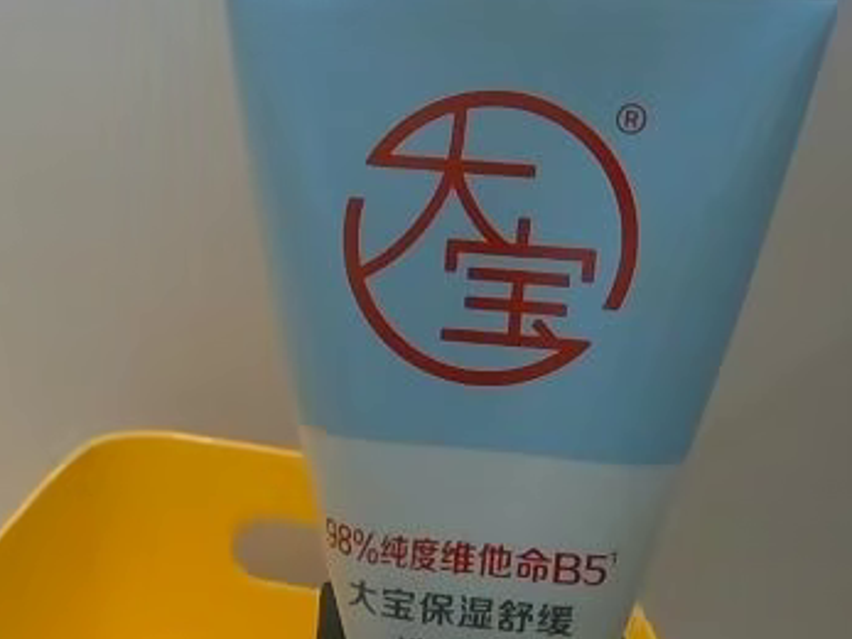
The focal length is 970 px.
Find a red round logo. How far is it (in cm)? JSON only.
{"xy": [534, 276], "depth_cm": 12.4}
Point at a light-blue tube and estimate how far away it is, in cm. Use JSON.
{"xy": [521, 136], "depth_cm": 11.6}
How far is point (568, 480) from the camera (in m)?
0.136
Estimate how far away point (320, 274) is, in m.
0.127
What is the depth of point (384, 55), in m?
0.113
